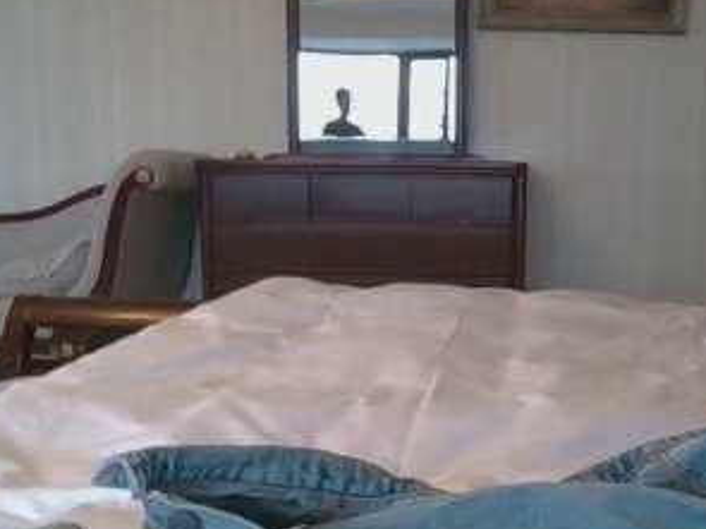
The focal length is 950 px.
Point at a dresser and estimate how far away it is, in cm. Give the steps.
Location: (321, 219)
Opposite edges: (201, 227), (524, 217)
Size in pixels = sqrt((524 - 201)^2 + (227 - 217)^2) = 323 px
Actual size ≈ 114.1 cm
Depth = focal length * actual size / size in pixels = 950 * 114.1 / 323 = 335.6 cm
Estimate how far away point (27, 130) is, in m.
3.783
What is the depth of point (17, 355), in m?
1.847
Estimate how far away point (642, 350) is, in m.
1.315
